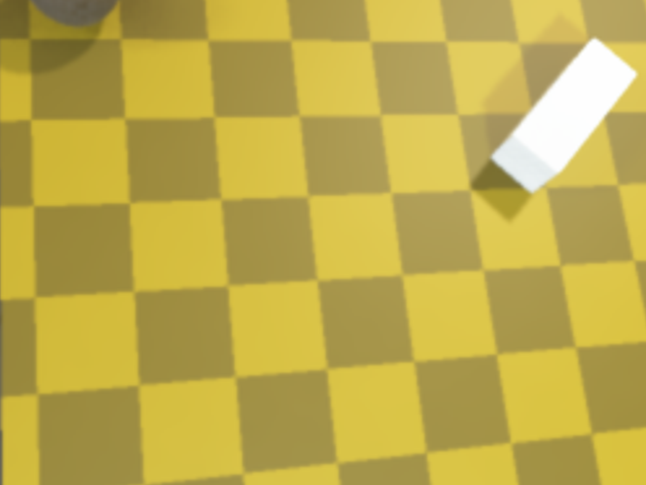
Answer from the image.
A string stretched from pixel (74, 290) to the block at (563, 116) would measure twenty-two centimetres.
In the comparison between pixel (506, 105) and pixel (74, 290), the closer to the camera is pixel (74, 290).
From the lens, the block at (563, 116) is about thirty-one centimetres away.
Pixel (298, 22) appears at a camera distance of thirty-two centimetres.
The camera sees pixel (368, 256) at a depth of twenty-nine centimetres.
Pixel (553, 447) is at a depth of twenty-eight centimetres.
